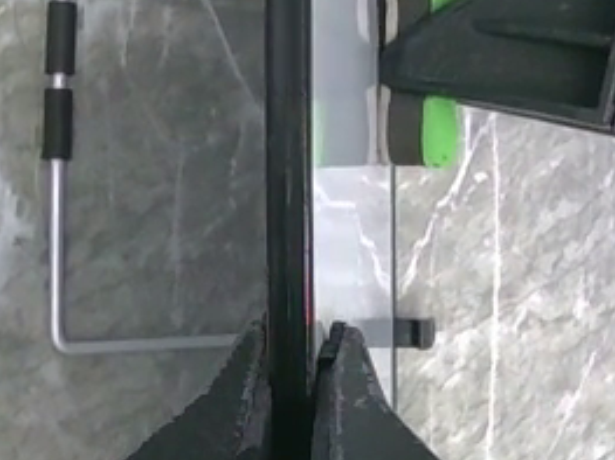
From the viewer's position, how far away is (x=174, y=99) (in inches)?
14.58

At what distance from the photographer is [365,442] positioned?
0.305 ft

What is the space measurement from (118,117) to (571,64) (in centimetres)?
17.4

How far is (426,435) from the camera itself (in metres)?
0.447

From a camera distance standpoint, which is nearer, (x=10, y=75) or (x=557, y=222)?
(x=10, y=75)

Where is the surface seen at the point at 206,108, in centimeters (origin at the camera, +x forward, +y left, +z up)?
(37.9, 4.1, 5.0)

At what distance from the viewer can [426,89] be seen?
29.3 cm

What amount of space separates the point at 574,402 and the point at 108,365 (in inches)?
10.99

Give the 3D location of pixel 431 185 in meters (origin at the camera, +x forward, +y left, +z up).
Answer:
(0.449, -0.061, 0.022)

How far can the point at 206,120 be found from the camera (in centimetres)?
37.9

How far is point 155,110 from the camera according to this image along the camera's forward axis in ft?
1.199

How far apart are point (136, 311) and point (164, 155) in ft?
0.206

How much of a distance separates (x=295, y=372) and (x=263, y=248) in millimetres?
275

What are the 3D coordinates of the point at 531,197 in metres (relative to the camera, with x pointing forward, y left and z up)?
(0.490, -0.121, 0.018)

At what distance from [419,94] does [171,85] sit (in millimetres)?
116

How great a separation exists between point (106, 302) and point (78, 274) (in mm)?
16

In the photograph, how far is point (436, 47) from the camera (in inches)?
11.42

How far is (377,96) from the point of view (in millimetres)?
305

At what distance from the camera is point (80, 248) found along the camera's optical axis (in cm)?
34.8
